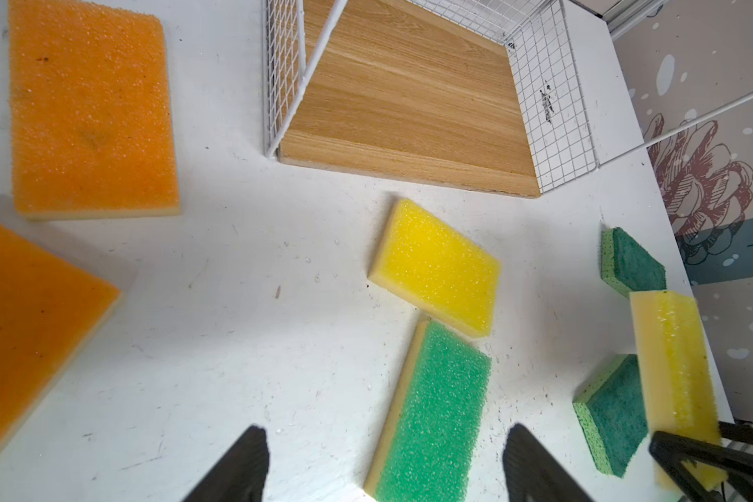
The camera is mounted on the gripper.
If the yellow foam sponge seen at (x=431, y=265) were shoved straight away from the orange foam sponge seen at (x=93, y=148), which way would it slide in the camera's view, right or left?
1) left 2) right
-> 2
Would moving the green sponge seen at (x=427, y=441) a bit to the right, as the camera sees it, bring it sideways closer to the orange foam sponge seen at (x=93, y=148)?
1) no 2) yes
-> 1
